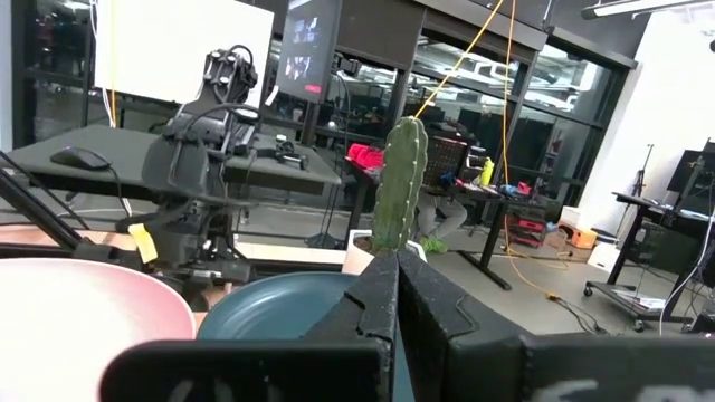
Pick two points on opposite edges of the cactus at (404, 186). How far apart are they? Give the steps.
Actual span ≈ 6.0 cm
Edge pixels: (380, 182), (419, 190)
Span in the image = √((419 − 380)² + (190 − 182)²) = 40 px
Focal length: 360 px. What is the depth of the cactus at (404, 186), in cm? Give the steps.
Depth = focal length × actual span ÷ span in the image = 360 × 6.0 ÷ 40 = 54.0 cm
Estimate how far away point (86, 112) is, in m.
2.86
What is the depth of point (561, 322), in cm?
265.9
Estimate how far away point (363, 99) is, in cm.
357.1
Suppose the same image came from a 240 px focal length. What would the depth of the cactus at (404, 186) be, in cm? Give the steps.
Depth = focal length × actual span ÷ span in the image = 240 × 6.0 ÷ 40 = 36.0 cm
